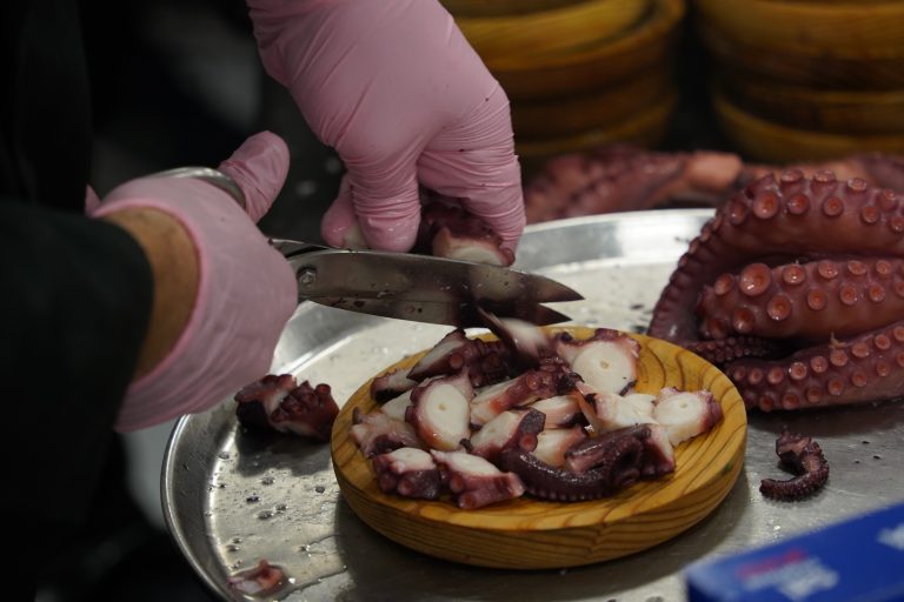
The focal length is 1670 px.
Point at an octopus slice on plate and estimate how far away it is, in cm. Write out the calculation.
Position in the image: (464, 358)
Edge pixels: (409, 370), (510, 359)
Size in the image = √((510 − 409)² + (370 − 359)²) = 102 px
Real size ≈ 5.3 cm
Distance = focal length × real size / size in the image = 1670 × 5.3 / 102 = 86.8 cm
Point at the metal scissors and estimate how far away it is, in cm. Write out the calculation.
Position in the image: (406, 280)
Edge pixels: (155, 174), (569, 319)
Size in the image = √((569 − 155)² + (319 − 174)²) = 439 px
Real size ≈ 22.8 cm
Distance = focal length × real size / size in the image = 1670 × 22.8 / 439 = 86.7 cm
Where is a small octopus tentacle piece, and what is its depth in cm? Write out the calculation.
Position in the image: (586, 467)
Edge pixels: (504, 469), (672, 465)
Size in the image = √((672 − 504)² + (469 − 465)²) = 168 px
Real size ≈ 7.9 cm
Distance = focal length × real size / size in the image = 1670 × 7.9 / 168 = 78.5 cm
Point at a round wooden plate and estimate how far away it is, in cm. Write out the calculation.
Position in the image: (564, 521)
Edge pixels: (370, 524), (744, 450)
Size in the image = √((744 − 370)² + (524 − 450)²) = 381 px
Real size ≈ 17.8 cm
Distance = focal length × real size / size in the image = 1670 × 17.8 / 381 = 78.0 cm
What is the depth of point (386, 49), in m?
0.863
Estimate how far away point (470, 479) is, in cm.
77.5
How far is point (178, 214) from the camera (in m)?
0.716
